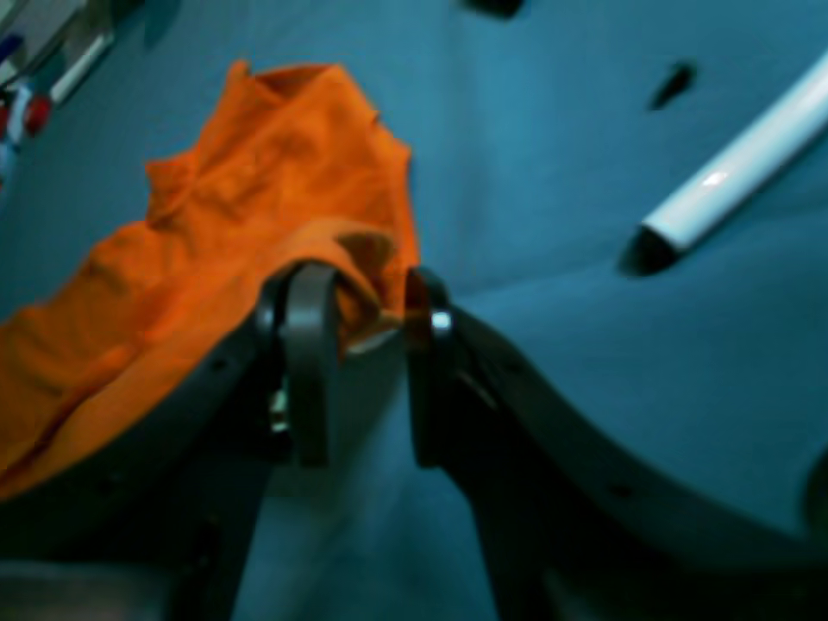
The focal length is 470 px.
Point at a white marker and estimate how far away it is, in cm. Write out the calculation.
Position in the image: (771, 139)
Endpoints: (752, 122), (790, 162)
Size in the image = sqrt((790 - 752)^2 + (162 - 122)^2) = 55 px
Actual size: about 1.8 cm
Distance = focal length * actual size / size in the image = 470 * 1.8 / 55 = 15.4 cm
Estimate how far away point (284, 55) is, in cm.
32.7
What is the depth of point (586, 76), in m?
0.202
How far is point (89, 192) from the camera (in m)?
0.455
